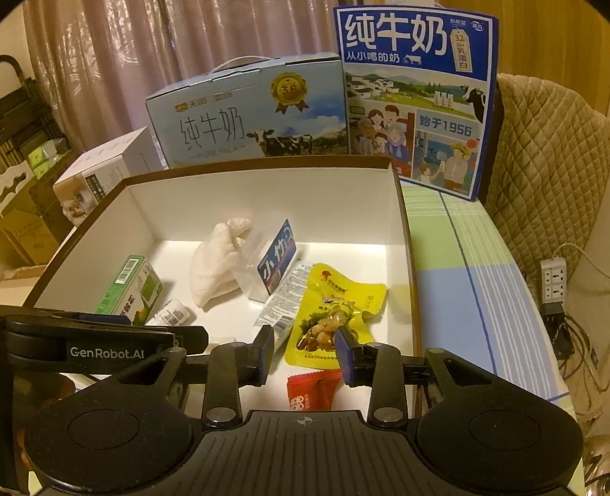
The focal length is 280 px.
farther from viewpoint pixel column 299, row 389 vs pixel column 475, row 96	Pixel column 475, row 96.
line length pixel column 238, row 282 to pixel column 340, row 180	6.0 inches.
shallower of pixel column 340, row 180 and pixel column 135, row 153	Pixel column 340, row 180.
pixel column 238, row 282 depth	11.9 inches.
pixel column 110, row 163 z-depth	14.2 inches.
